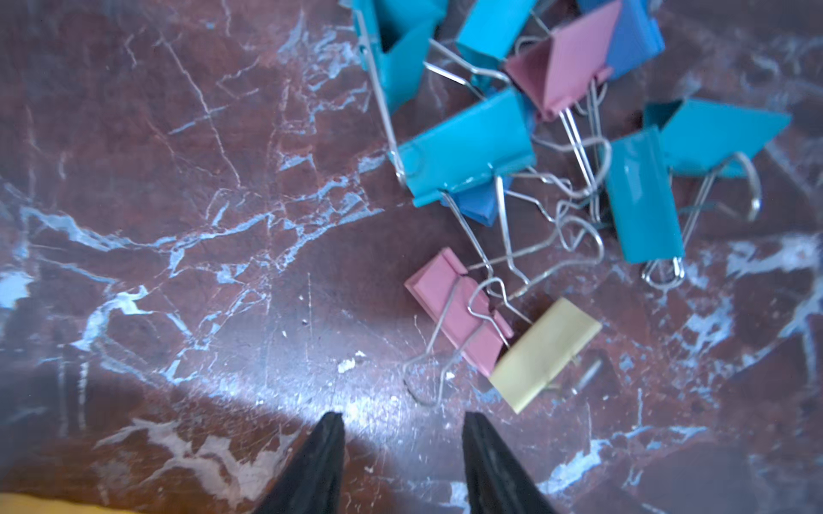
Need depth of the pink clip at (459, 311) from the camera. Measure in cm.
13.2 cm
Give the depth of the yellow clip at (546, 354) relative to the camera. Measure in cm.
12.8 cm
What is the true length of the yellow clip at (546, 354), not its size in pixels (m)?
0.050 m
